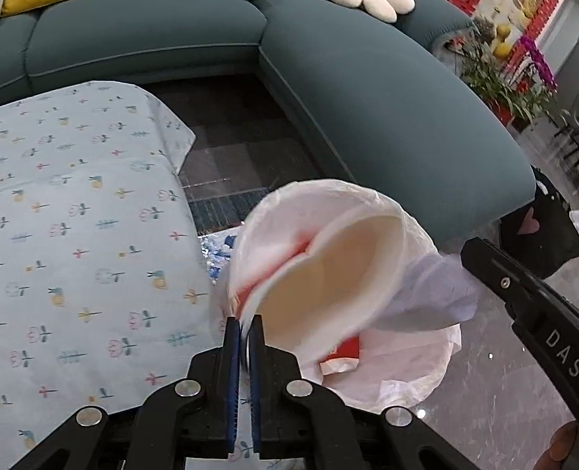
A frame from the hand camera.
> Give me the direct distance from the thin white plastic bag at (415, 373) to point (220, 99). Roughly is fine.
1131 mm
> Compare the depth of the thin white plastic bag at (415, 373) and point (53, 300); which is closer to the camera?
point (53, 300)
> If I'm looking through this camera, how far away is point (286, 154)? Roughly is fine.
1064 mm
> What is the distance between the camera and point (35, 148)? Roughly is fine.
299 mm
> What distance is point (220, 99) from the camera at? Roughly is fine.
1127 mm
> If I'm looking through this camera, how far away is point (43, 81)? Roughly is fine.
588 mm
